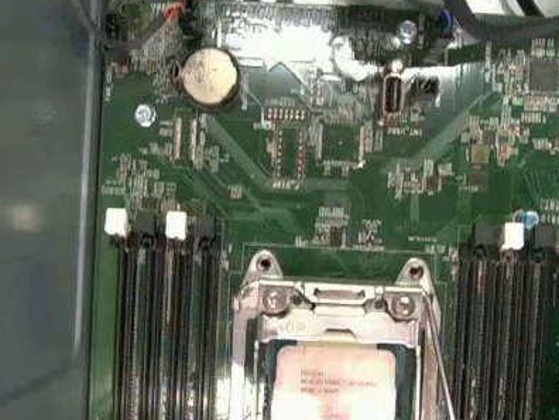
Please give distance of the surface at x=356, y=290 from the thin socket lever seen at x=449, y=396. (Unit: centimeters) approx. 5.3 centimeters
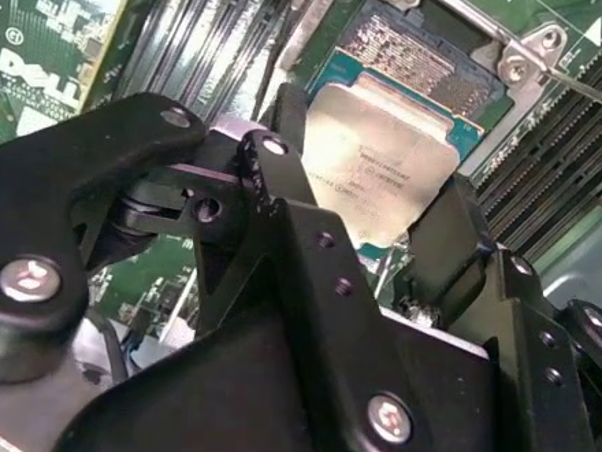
Please give distance of the surface at x=594, y=310 from the cpu seen at x=375, y=169. (Unit: centimeters) approx. 6.2 centimeters
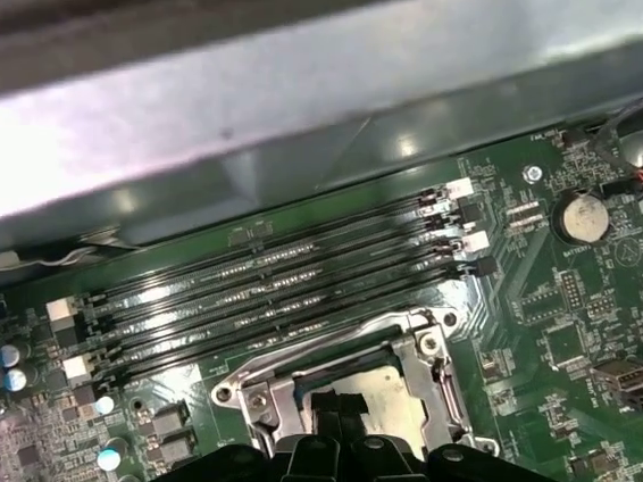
Please give distance of the surface at x=350, y=313 from the cpu seen at x=391, y=398. (Unit: centimeters) approx. 3.6 centimeters
